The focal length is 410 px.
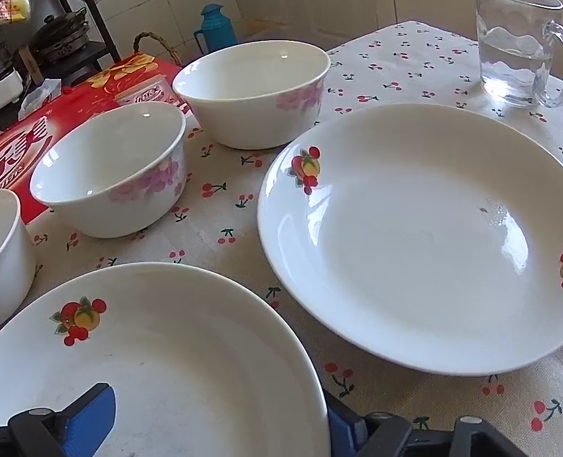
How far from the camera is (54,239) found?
0.267 meters

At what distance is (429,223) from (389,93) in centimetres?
15.6

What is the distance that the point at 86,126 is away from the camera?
27.5cm

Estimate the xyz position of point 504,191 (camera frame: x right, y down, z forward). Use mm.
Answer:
(134, -27, 221)

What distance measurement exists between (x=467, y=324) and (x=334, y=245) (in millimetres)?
82

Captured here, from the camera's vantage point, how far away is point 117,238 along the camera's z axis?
0.254 m

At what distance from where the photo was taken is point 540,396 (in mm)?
146

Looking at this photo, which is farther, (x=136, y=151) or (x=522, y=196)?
(x=136, y=151)

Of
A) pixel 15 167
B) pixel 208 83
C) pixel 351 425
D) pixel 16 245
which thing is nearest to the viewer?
pixel 351 425

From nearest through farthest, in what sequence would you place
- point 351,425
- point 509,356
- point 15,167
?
point 351,425 → point 509,356 → point 15,167

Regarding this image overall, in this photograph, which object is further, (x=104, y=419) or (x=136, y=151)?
(x=136, y=151)

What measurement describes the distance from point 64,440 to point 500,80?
1.225 ft

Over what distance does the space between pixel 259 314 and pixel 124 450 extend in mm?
75

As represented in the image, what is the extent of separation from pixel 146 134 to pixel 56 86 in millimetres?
841

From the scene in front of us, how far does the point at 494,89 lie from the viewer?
0.310 m

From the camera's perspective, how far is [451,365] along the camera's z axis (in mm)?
138

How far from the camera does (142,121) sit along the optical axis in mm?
275

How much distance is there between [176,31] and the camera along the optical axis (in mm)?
1576

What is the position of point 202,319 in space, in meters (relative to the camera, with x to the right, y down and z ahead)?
(-0.031, 0.035, 0.156)

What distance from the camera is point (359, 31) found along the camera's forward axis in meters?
1.320

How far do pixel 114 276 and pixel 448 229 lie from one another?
175 millimetres

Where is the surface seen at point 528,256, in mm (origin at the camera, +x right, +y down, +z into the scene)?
(137, 9, 197)

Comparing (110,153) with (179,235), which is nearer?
(179,235)
